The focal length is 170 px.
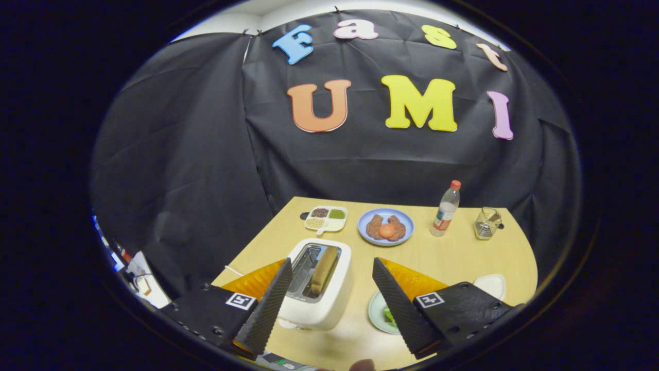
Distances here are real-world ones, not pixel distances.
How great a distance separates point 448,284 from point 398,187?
0.590m

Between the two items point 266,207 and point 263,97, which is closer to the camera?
point 263,97

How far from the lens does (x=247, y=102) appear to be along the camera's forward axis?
0.723 meters

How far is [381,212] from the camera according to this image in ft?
2.109

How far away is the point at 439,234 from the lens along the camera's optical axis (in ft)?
1.598

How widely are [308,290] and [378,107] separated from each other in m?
0.804

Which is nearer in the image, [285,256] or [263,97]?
[285,256]

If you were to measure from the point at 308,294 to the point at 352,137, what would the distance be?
2.414 ft

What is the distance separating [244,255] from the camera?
46.4 cm

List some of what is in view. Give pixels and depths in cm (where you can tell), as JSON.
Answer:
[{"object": "red cap", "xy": [456, 185], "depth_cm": 40.4}, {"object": "white toaster", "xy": [319, 288], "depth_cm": 20.6}, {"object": "small pale tray", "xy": [380, 308], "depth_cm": 27.2}, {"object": "wire holder", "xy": [486, 223]}, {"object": "blue plate", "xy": [386, 226], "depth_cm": 55.0}, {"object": "pale wooden tabletop", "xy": [453, 252], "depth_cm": 40.2}]

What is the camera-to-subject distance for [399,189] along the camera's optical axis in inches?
31.47

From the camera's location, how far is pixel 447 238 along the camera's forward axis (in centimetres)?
47.3

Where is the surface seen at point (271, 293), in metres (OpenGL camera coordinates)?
(-0.041, -0.078, -0.081)

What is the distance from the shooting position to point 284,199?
3.209ft

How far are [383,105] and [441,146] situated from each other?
0.357 meters

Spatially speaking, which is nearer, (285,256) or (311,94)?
(285,256)

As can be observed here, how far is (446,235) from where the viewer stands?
487 mm

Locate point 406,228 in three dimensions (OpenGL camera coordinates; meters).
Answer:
(0.259, -0.163, -0.538)
